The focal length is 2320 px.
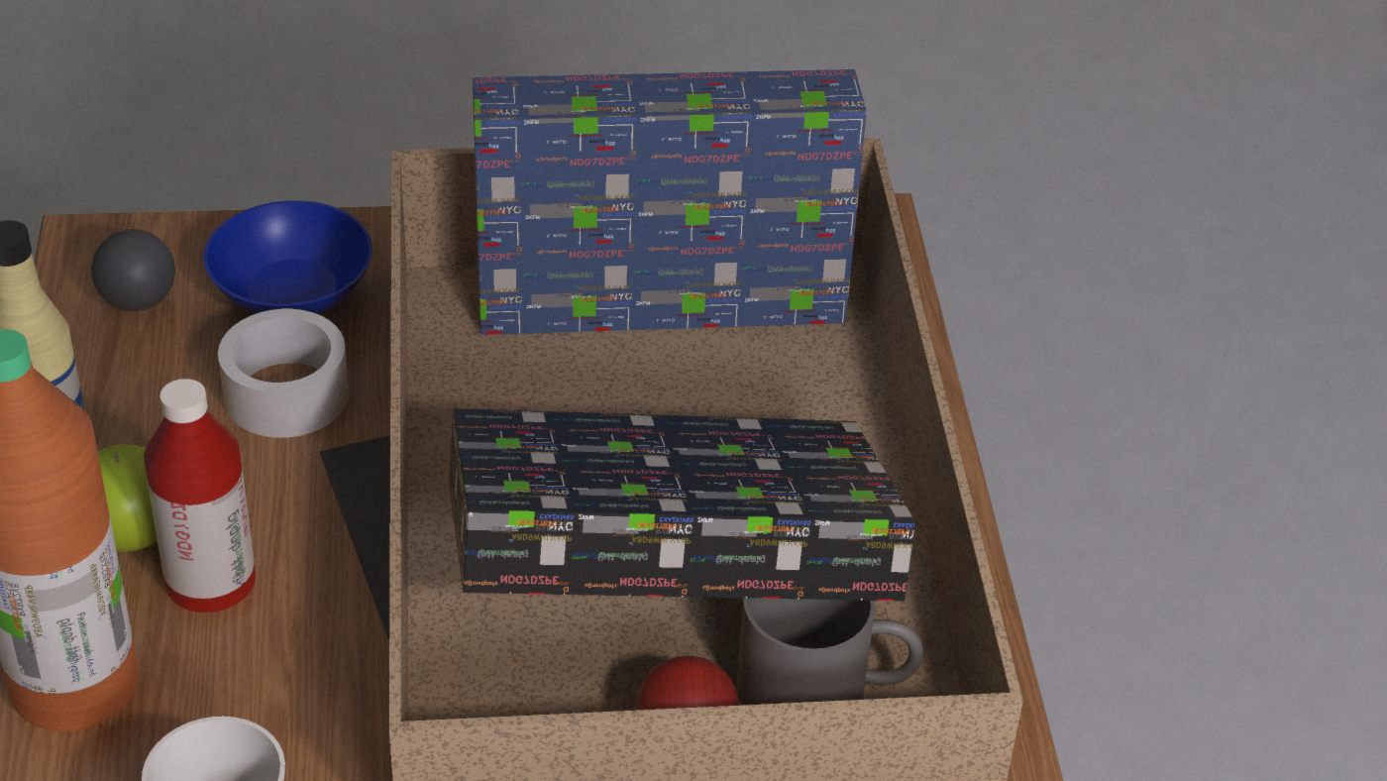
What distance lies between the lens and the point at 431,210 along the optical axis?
6.273ft

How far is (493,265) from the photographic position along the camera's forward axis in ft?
6.043

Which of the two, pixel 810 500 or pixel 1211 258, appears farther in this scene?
pixel 1211 258

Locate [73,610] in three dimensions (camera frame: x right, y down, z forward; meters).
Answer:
(-0.402, 0.142, 1.504)

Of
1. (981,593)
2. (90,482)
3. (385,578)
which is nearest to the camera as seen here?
(90,482)

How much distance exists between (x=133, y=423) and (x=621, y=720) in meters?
0.555

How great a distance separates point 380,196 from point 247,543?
1.567 meters

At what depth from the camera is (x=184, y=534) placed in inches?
63.29

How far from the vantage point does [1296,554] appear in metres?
2.734

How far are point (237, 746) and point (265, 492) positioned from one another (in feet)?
1.009

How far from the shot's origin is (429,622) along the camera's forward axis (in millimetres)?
1658

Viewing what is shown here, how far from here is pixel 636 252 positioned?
6.060 ft

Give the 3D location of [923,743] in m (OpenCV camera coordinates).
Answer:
(0.148, 0.228, 1.495)

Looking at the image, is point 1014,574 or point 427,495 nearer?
point 427,495

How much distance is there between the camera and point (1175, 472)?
2.829 metres

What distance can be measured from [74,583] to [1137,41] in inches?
94.02

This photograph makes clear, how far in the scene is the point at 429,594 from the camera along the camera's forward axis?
167.9 centimetres
